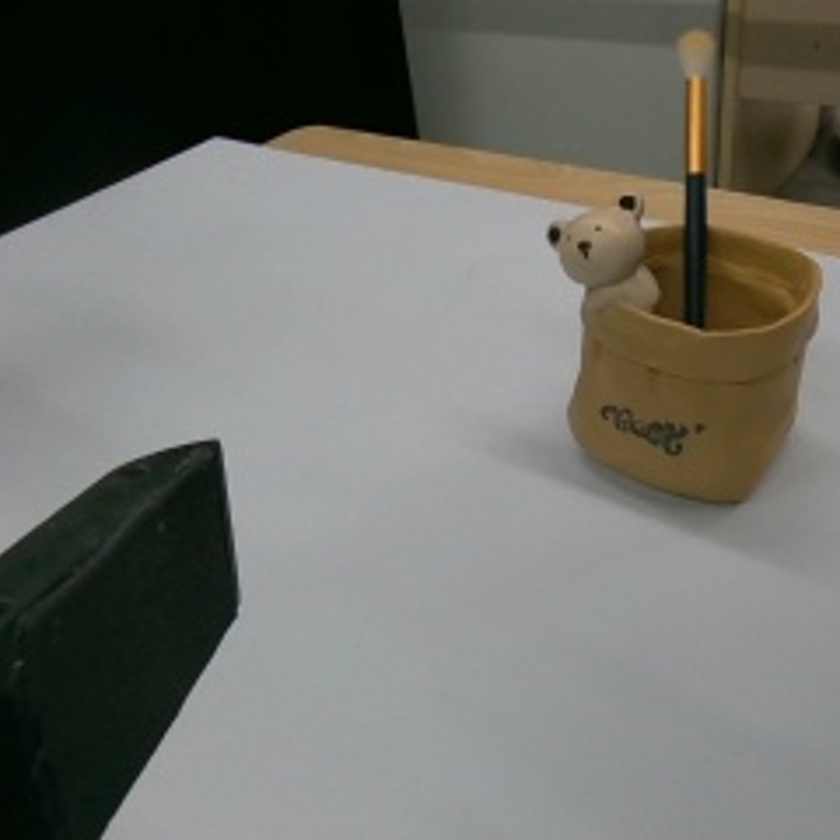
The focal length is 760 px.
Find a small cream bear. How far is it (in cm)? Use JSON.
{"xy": [596, 243], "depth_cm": 23.3}
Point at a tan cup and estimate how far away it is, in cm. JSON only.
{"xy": [684, 393], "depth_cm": 24.4}
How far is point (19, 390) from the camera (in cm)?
38.4
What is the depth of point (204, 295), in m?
0.440
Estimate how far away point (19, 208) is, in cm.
126.0
